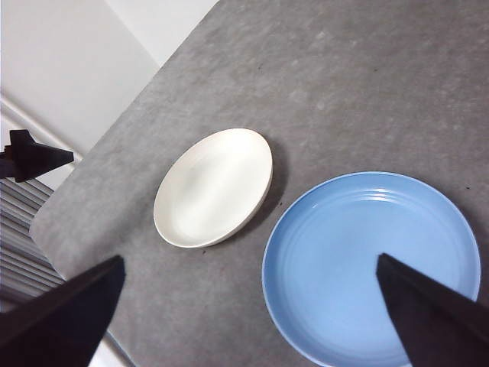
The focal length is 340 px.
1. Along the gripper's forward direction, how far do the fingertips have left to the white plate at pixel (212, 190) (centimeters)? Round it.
37
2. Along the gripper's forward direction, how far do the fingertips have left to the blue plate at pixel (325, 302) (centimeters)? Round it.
17
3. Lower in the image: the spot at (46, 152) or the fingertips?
the fingertips
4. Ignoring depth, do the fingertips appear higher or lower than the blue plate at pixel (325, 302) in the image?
higher
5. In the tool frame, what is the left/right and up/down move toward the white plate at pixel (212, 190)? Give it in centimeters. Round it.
left 6; down 13
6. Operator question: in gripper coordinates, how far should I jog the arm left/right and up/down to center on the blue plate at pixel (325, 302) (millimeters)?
right 72; down 160
